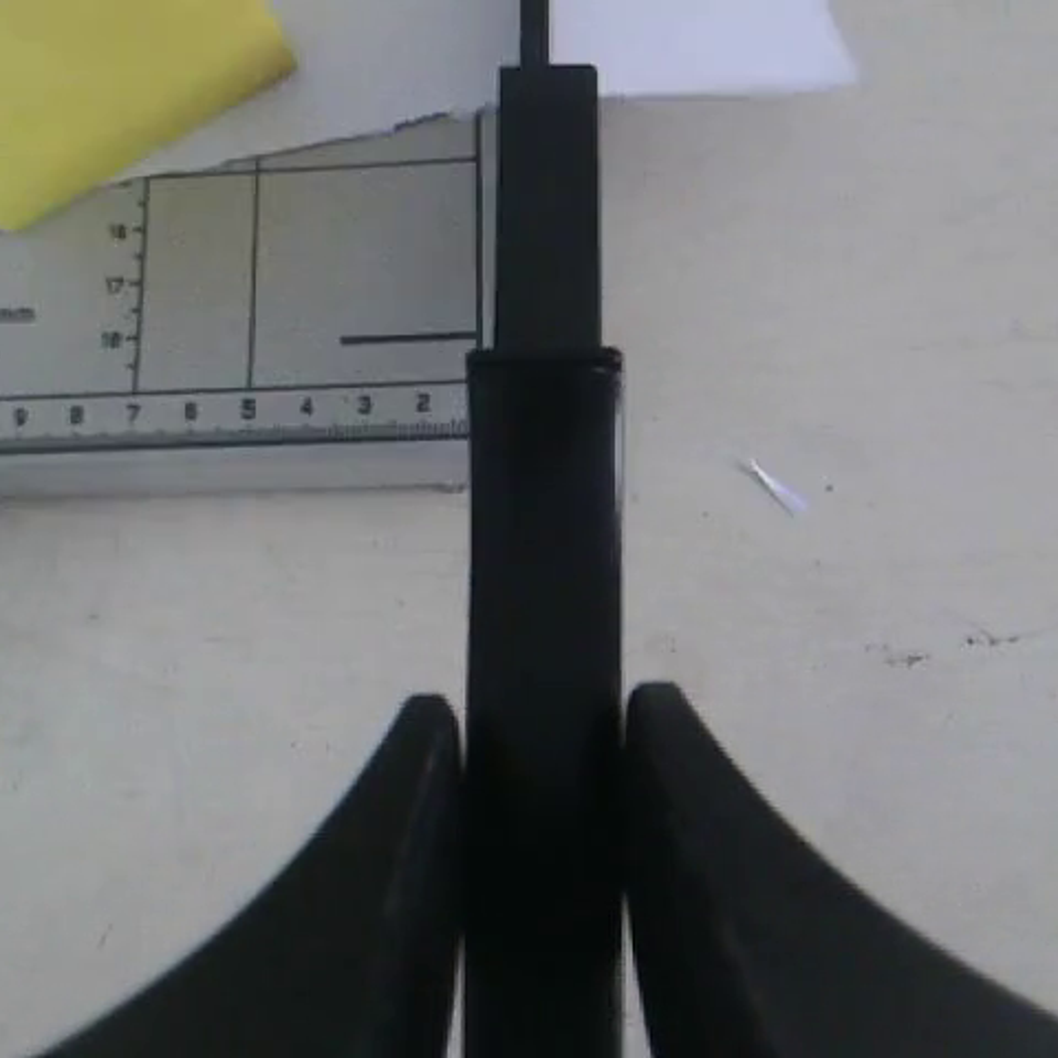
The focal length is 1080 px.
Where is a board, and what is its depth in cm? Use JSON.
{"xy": [164, 309], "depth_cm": 18.8}
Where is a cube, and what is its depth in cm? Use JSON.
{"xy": [42, 89], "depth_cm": 17.0}
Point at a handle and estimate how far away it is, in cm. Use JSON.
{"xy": [543, 552], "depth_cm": 10.1}
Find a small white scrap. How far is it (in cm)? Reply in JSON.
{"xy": [776, 486], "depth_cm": 20.9}
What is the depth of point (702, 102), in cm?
22.6
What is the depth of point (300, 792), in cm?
20.7
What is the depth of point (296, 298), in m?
0.19
